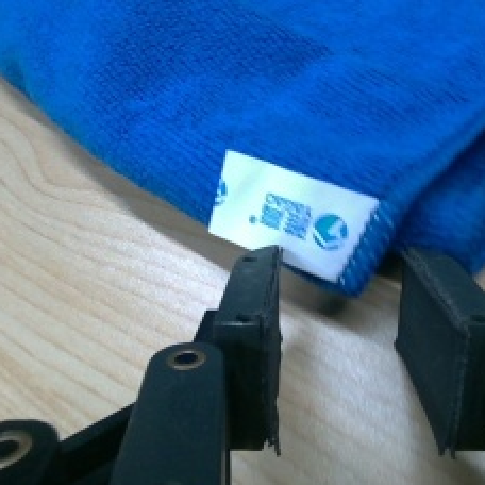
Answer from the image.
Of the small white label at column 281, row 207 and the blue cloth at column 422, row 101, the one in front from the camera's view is the small white label.
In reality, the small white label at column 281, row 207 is 15 mm wide.
